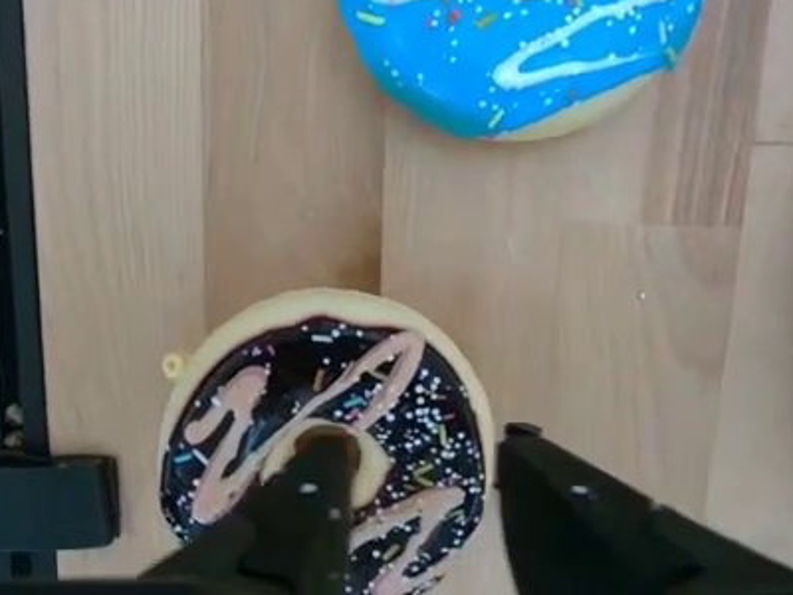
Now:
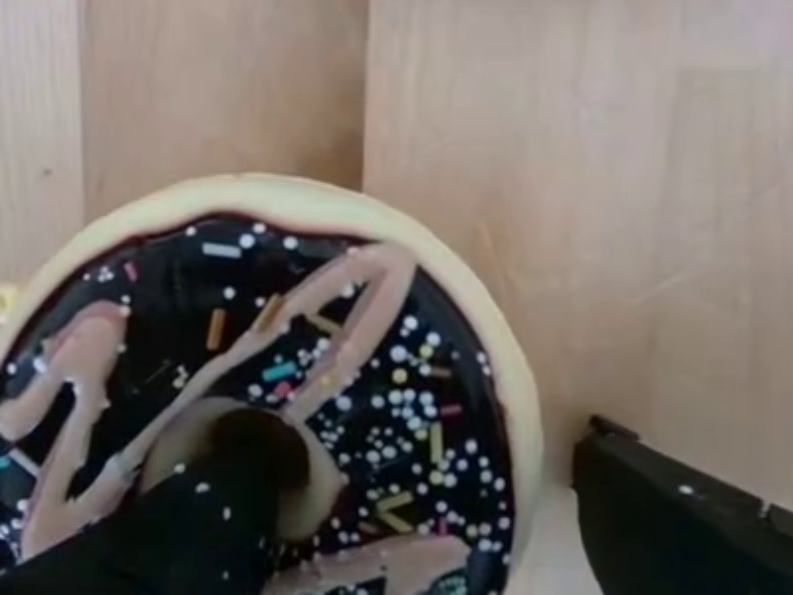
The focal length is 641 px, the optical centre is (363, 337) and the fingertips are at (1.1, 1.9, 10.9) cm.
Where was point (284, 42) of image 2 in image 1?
[333, 204]
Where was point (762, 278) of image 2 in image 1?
[615, 336]
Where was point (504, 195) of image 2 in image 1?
[466, 293]
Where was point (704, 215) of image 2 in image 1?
[581, 301]
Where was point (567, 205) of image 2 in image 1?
[502, 296]
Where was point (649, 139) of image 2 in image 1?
[548, 258]
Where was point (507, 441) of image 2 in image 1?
[478, 431]
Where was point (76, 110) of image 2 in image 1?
[200, 238]
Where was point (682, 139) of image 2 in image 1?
[567, 259]
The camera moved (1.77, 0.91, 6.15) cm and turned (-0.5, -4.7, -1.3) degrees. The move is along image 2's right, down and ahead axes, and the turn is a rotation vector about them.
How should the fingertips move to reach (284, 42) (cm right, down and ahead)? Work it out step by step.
Match in image 1: (333, 204)
Lens distortion: small
Without the rotation = (333, 204) rotated by (0.5, 4.7, 1.3) degrees = (389, 198)
Parallax in y = 198 - 42 = 156 px
Pixels from centre = 198 - 337 = -139 px
Depth = (focal length * move down - pixels from centre * move ahead) / parallax = (641 * 0.91 - (-139) * 6.15) / 156 = (583.31 - (-854.85)) / 156 = 1438.16 / 156 = 9.2 cm
Right of the camera = (x - centre x) * depth / focal length = (284 - 363) * 9.2 / 641 = -1.1 cm
Down from the camera = (y - centre y) * depth / focal length = (42 - 337) * 9.2 / 641 = -4.2 cm
Offset = (right, down, depth) - fingertips = (-1.1, -4.2, 9.2) - (1.1, 1.9, 10.9) = (-2.2, -6.1, -1.7) cm
Between the fingers? no
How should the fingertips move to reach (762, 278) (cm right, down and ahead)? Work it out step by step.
Match in image 1: (615, 336)
Lens distortion: small
Without the rotation = (615, 336) rotated by (0.5, 4.7, 1.3) degrees = (678, 337)
Parallax in x = 678 - 762 = -84 px
Pixels from centre = 678 - 363 = 315 px
Depth = (focal length * move right - pixels from centre * move ahead) / parallax = (641 * 1.77 - 315 * 6.15) / (-84) = (1134.57 - 1937.25) / (-84) = -802.68 / (-84) = 9.6 cm
Right of the camera = (x - centre x) * depth / focal length = (762 - 363) * 9.6 / 641 = 6.0 cm
Down from the camera = (y - centre y) * depth / focal length = (278 - 337) * 9.6 / 641 = -0.9 cm
Offset = (right, down, depth) - fingertips = (6.0, -0.9, 9.6) - (1.1, 1.9, 10.9) = (4.9, -2.8, -1.3) cm
Between the fingers? no
